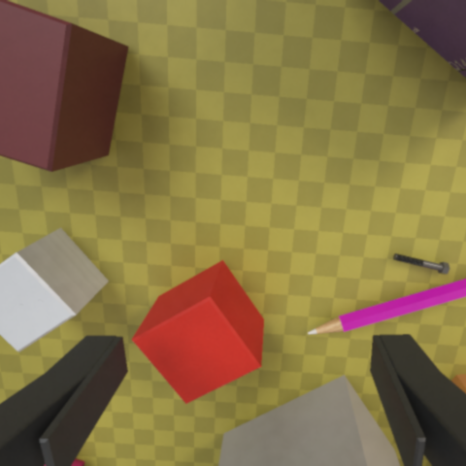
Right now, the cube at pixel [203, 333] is 0.025 m from the gripper tips.
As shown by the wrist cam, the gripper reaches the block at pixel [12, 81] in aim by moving up.
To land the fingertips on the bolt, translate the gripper 0.069 m right, 0.010 m up and 0.048 m forward.
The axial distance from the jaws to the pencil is 0.045 m.
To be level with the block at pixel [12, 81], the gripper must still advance 0.009 m.
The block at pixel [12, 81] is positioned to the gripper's left.
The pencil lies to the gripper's right.
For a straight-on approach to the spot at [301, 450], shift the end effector 0.018 m right and 0.062 m down.
